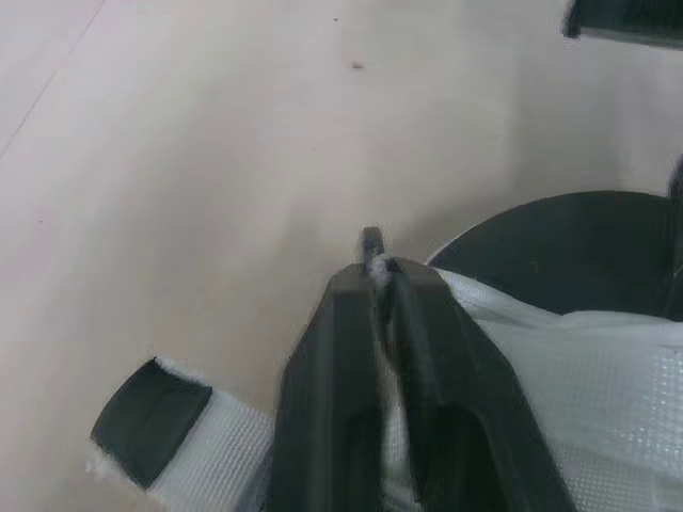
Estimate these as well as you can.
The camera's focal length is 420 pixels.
Prompt: How far back from the lens is the spot at pixel (138, 220), in centimeters?
Response: about 13.1 centimetres

Prompt: Tell me the distance between the camera and the spot at pixel (667, 425). Report lengths in centimeters.
Response: about 6.3 centimetres

Prompt: In this photo, does the spot at pixel (131, 165) lie less than 6.8 centimetres from the point the shot was taken from? (yes/no)
Response: no

Prompt: Estimate the distance from the camera to the white strap seen at (502, 319). Report lengths in centimeters.
Response: about 8.5 centimetres

Prompt: Work out how far the white strap seen at (502, 319) is from the spot at pixel (356, 331). Report lengths in centimeters.
Response: about 3.4 centimetres

Prompt: Need the farther of the spot at pixel (215, 255) and the spot at pixel (356, 331) from the camera.
Response: the spot at pixel (215, 255)

Prompt: Less than 10 centimetres from the camera: is that where the spot at pixel (347, 82) is? (yes/no)
Response: no

